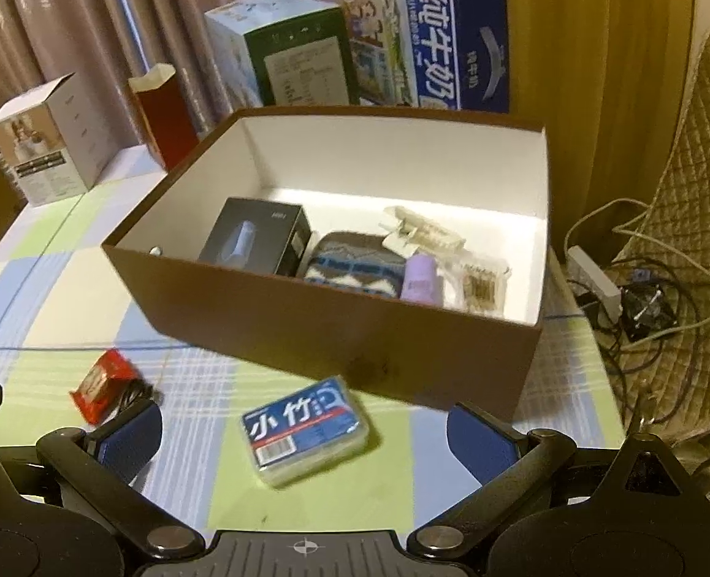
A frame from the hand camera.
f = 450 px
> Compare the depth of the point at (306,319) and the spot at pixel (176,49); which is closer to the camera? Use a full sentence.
Of the two, the point at (306,319) and the spot at pixel (176,49), the one nearest the camera is the point at (306,319).
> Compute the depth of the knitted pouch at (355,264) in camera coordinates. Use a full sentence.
The distance from the camera to the knitted pouch at (355,264) is 16.4 inches.
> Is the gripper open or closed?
The gripper is open.
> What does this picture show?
It shows a gripper facing an open brown box of small items on a table with a checked tablecloth.
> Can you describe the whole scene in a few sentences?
A brown box with a white interior sits on a table covered with a checked cloth, holding a dark box, a patterned knitted item, a lilac tube and some small packets. In front of it lie a red packet and a small blue-and-white pack with Chinese characters. More cartons stand behind it near some curtains, and cables and a white power strip are on the right.
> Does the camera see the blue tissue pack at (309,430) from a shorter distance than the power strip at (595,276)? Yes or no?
yes
